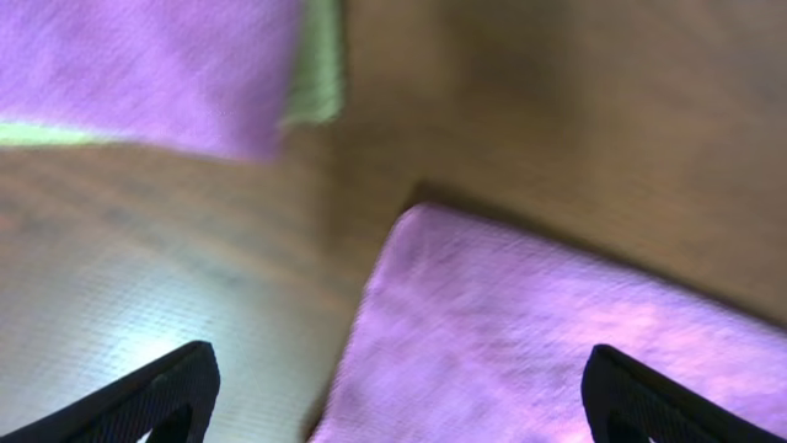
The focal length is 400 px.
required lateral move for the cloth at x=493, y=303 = right
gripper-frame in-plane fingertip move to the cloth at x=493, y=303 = 5.3 centimetres to the right, 6.3 centimetres down
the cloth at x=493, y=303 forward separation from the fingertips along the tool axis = 10.6 centimetres
